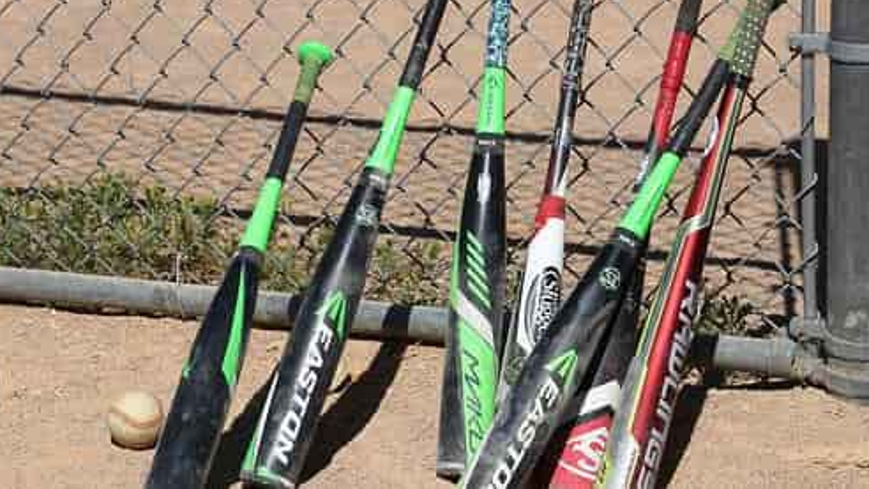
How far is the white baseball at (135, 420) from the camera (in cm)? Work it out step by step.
Endpoints: (135, 391), (135, 450)
True size ≈ 12.4 cm
Size in the image = 450 − 391 = 59 px
Focal length ≈ 3220 px
Distance = focal length × true size / size in the image = 3220 × 12.4 / 59 = 676.7 cm
